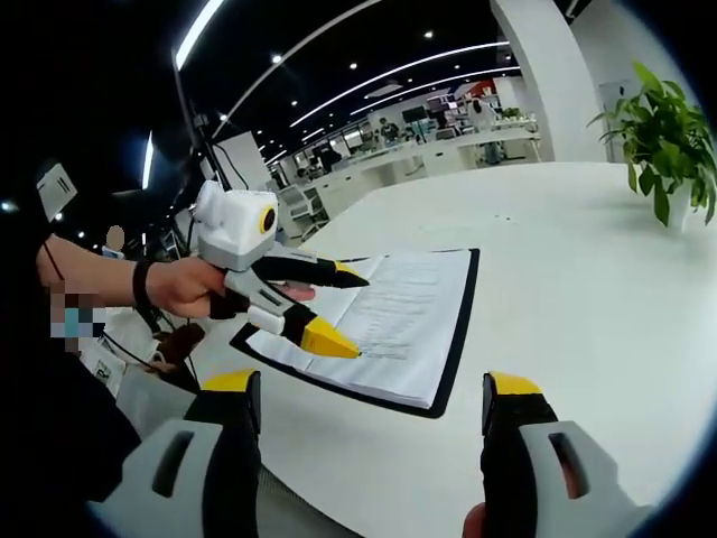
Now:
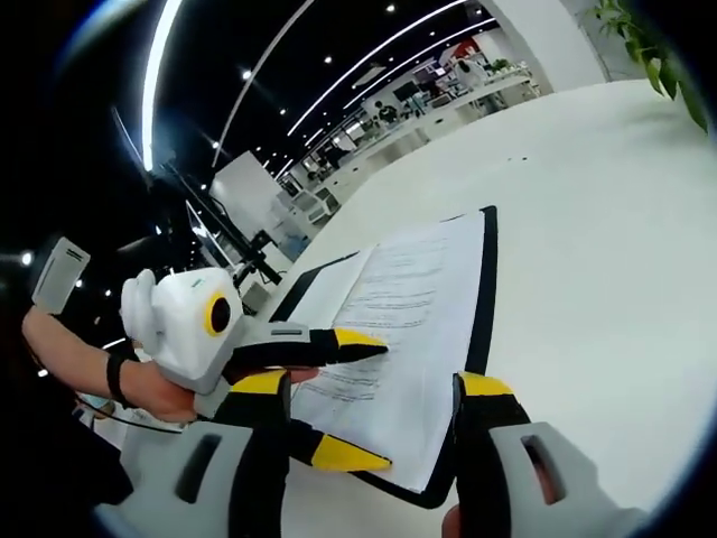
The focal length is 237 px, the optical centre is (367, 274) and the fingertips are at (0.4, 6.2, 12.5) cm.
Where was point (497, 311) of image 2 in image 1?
[468, 335]
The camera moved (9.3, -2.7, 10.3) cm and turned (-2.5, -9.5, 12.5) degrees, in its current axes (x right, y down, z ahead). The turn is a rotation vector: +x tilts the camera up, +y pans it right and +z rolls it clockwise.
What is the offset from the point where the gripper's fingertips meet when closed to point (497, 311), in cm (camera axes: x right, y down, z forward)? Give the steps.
Same point in image 1: (468, 335)
Lens distortion: noticeable, but triangulation still works here
Corrected for the turn = (468, 335) rotated by (2.5, 9.5, -12.5) degrees = (528, 300)
Disparity in x = 528 - 497 = 31 px
Pixels from centre = 528 - 367 = 161 px
Depth = (focal length · move right - pixels from centre · move ahead) / disparity = (237 · 9.3 - 161 · 10.3) / 31 = (2204.1 - 1658.3) / 31 = 545.8 / 31 = 17.6 cm
Right of the camera ≈ 10.9 cm
Down from the camera ≈ 3.0 cm
From the fingertips = (right, down, depth) - fingertips = (10.9, 3.0, 17.6) - (0.4, 6.2, 12.5) = (10.5, -3.2, 5.1) cm
If I closed now, would that point be between the fingertips? no
